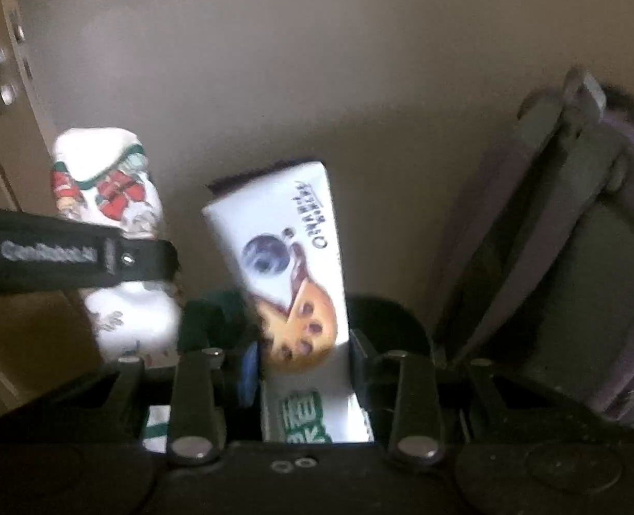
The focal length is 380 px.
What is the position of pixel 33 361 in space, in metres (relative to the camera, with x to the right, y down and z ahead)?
(-0.710, 0.271, 0.748)

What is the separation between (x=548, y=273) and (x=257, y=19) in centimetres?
42.0

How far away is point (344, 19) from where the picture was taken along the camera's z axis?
38.8 cm

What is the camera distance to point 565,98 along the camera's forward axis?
238 mm

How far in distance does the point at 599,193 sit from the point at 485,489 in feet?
0.803

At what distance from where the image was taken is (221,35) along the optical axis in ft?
1.380

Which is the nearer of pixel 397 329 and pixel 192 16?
pixel 397 329

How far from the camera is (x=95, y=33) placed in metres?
0.426

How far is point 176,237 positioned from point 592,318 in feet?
1.974

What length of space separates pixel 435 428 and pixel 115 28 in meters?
0.592

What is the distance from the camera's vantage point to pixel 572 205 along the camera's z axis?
0.228m

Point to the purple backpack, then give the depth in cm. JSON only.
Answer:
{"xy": [624, 256], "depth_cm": 18.4}

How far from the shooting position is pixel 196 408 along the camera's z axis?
0.068 metres

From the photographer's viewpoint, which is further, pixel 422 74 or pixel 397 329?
pixel 422 74

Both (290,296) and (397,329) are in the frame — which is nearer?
(290,296)

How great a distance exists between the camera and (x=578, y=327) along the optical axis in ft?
0.734

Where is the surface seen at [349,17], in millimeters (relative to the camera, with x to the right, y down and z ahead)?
(40, -280, 386)

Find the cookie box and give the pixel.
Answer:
(294, 267)

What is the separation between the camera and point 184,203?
1.911 ft
